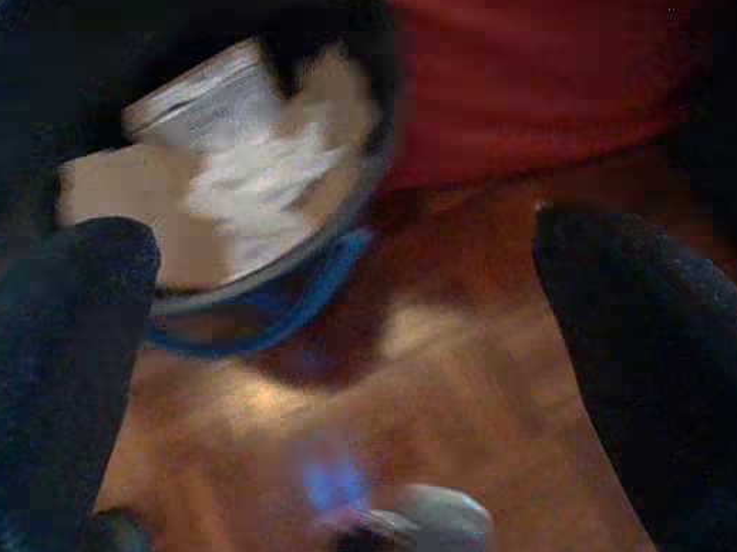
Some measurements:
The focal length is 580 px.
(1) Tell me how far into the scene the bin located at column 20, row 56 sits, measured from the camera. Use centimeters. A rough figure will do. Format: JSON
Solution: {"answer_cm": 37}
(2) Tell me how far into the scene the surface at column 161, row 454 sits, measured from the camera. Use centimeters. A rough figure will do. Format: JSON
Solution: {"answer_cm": 59}
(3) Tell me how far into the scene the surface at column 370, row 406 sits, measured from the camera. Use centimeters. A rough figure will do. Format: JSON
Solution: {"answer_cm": 60}
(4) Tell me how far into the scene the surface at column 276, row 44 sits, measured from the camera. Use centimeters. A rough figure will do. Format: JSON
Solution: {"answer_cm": 42}
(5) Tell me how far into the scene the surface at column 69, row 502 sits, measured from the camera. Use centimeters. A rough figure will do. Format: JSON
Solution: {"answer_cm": 7}
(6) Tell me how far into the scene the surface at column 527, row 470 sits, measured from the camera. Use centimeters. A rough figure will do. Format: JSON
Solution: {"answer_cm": 57}
